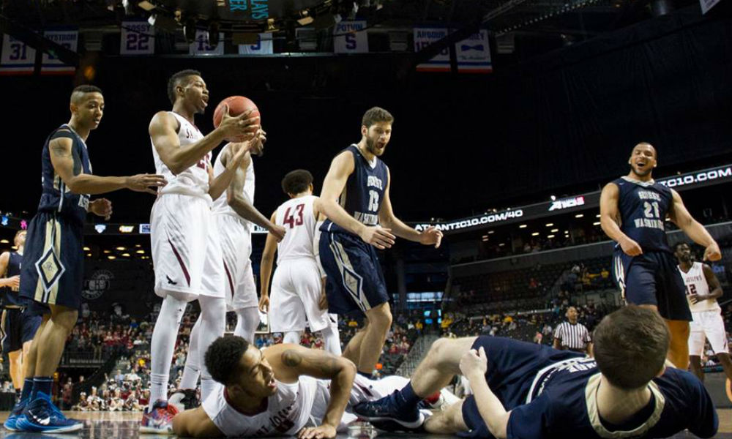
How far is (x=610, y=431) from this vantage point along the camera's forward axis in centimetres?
204

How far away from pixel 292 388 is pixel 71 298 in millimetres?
1343

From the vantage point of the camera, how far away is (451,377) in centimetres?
283

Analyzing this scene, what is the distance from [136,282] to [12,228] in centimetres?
570

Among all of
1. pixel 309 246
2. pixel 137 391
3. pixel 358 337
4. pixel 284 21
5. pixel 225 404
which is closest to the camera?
pixel 225 404

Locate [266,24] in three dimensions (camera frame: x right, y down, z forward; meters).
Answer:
(-1.18, -2.32, 7.07)

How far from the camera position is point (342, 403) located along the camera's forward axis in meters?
2.71

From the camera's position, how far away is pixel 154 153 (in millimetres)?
3732

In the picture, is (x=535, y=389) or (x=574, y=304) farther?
(x=574, y=304)

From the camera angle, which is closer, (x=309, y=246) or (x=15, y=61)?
(x=309, y=246)

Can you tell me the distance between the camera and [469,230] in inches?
1010

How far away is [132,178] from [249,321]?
1537mm

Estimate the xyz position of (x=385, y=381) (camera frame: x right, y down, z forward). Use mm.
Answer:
(114, 956, 3506)

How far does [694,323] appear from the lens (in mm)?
7547

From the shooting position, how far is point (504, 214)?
23.9 meters

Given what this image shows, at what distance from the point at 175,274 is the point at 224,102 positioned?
4.17ft

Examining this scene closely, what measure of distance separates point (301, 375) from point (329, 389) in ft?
0.58

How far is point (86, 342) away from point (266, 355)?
61.9 ft

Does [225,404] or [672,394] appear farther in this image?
[225,404]

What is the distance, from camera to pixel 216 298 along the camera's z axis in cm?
356

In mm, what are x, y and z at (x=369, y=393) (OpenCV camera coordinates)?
(18, 949, 3244)

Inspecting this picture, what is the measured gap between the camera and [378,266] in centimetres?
398

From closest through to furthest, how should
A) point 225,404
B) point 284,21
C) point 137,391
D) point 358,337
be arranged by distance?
point 225,404 → point 358,337 → point 284,21 → point 137,391
